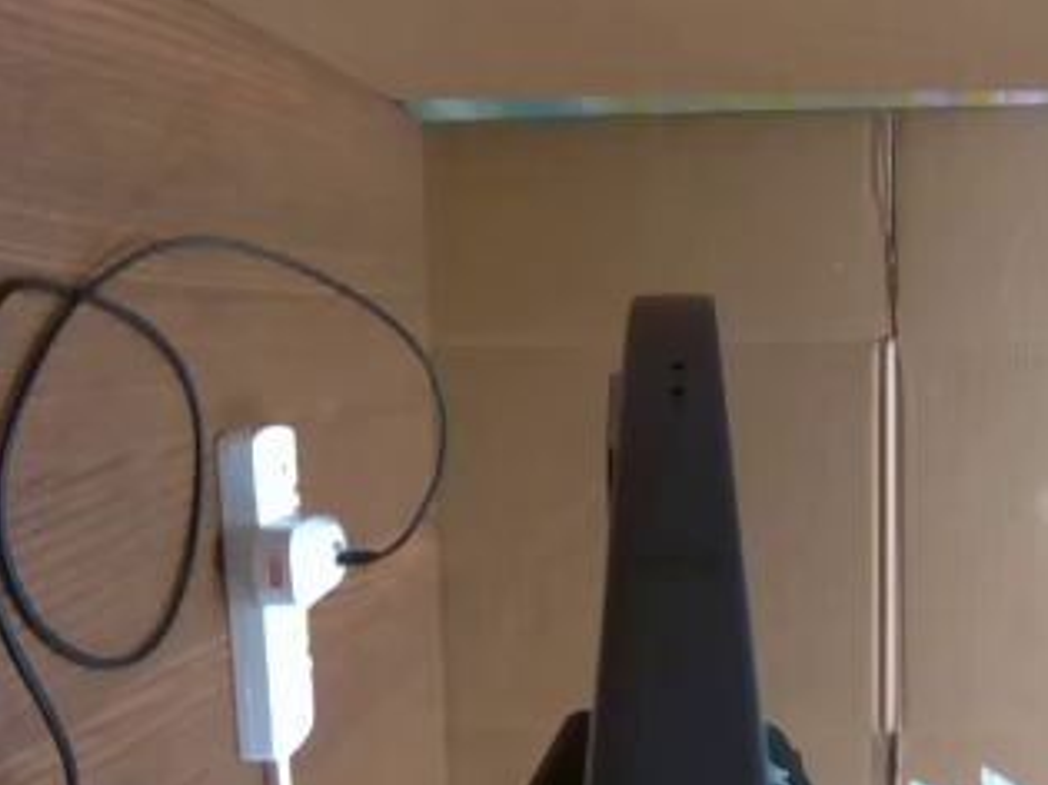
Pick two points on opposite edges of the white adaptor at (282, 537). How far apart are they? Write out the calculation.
Real size ≈ 20.7 cm
Endpoints: (274, 425), (299, 744)
Apparent size = √((299 - 274)² + (744 - 425)²) = 320 px
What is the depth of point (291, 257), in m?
0.75
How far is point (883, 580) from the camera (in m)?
1.03
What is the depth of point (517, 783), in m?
1.08
